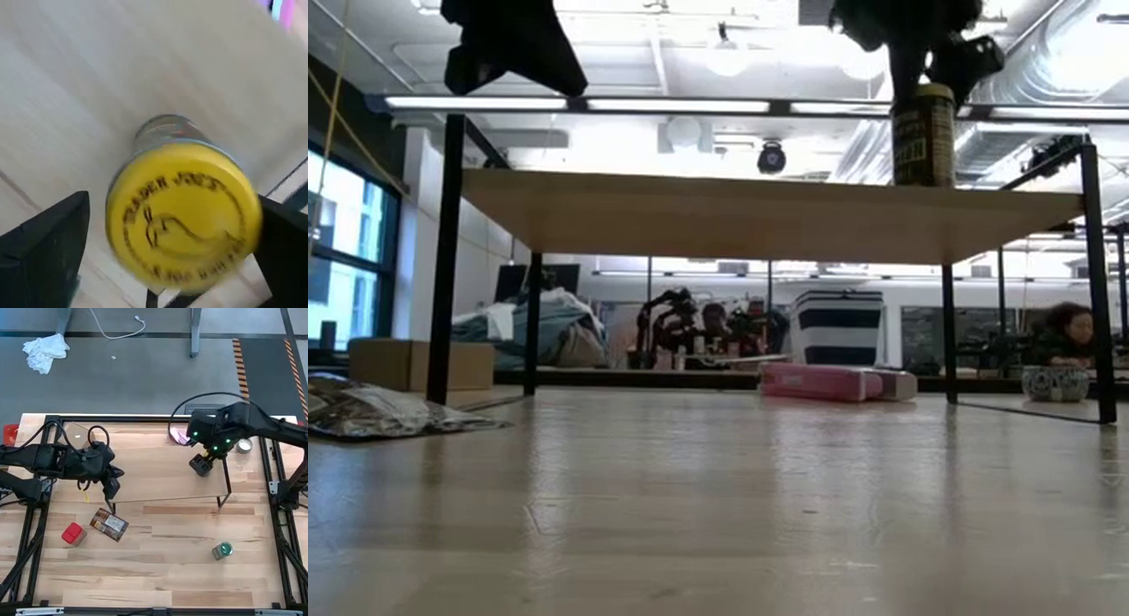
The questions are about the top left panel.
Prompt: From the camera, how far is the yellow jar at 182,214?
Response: It's 3.3 inches away.

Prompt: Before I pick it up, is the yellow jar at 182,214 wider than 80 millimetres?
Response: Nope.

